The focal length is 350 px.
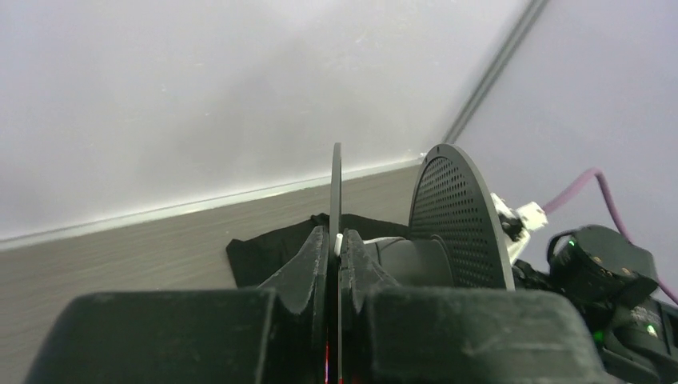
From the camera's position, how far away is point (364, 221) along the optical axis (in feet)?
2.70

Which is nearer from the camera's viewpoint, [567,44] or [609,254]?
[609,254]

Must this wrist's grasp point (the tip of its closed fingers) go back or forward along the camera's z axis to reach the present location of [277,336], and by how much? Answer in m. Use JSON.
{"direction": "back", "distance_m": 0.111}

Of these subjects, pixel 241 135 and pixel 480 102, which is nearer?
pixel 241 135

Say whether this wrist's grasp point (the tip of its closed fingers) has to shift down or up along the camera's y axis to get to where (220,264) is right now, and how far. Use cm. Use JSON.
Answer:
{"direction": "down", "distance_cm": 12.5}

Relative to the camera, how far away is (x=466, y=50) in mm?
817

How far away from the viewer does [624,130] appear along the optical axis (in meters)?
0.69

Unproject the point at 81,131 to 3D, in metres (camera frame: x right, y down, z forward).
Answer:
(-0.415, -0.101, 0.551)

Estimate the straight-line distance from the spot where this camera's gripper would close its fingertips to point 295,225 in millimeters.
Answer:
664

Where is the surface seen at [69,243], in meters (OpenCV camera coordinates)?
(-0.513, 0.094, 0.652)

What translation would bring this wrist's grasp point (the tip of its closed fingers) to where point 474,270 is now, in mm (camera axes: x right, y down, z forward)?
(63, 16, 3)

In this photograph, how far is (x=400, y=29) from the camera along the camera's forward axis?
68.2 centimetres

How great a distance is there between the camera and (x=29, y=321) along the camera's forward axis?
557 mm

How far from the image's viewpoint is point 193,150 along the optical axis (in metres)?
0.68

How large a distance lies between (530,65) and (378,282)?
0.92 metres

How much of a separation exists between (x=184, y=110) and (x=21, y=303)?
1.377 feet

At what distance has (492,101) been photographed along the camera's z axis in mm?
927

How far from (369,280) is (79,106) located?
612 mm

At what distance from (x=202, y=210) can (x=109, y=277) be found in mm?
220

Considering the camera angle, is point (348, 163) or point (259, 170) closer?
point (259, 170)

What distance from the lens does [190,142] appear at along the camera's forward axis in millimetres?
662

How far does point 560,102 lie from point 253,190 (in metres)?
0.74

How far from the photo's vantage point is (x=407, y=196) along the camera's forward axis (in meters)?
0.97

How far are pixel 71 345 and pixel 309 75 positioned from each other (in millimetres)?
686

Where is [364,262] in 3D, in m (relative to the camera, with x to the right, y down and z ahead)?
(0.008, 0.020, 0.101)

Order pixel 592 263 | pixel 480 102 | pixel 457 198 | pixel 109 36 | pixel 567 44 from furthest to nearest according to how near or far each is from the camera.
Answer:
1. pixel 480 102
2. pixel 567 44
3. pixel 109 36
4. pixel 592 263
5. pixel 457 198

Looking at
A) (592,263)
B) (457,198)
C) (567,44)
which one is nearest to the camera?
(457,198)
